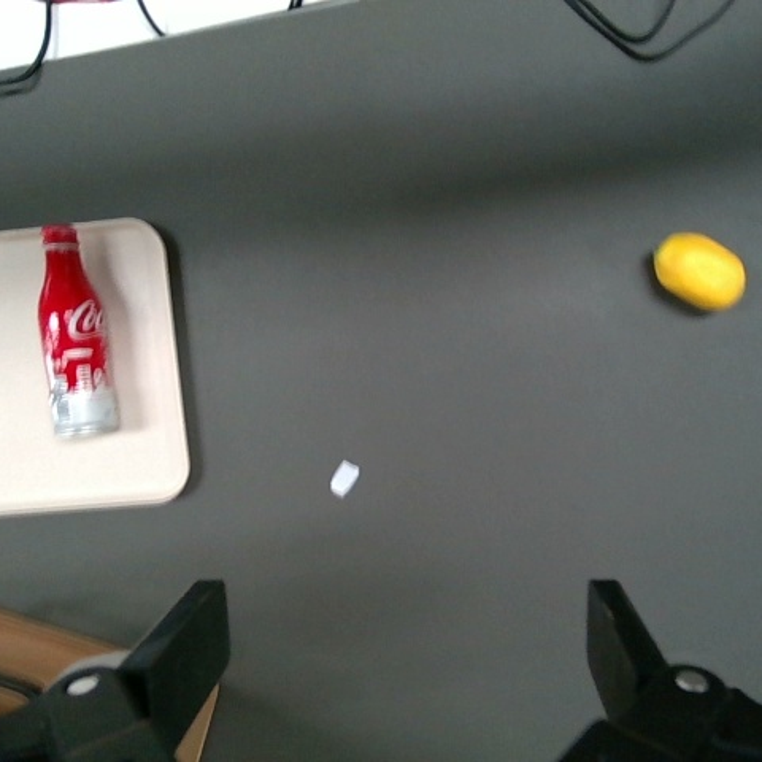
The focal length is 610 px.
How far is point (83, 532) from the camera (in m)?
0.589
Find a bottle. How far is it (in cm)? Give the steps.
Position in the image: (70, 310)
Opposite edges: (57, 226), (87, 433)
Size in the image = √((87 − 57)² + (433 − 226)²) = 209 px
True size ≈ 19.1 cm
Distance = focal length × true size ÷ size in the image = 610 × 19.1 ÷ 209 = 55.7 cm
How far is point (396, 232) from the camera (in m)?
0.566
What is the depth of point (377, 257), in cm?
56.8
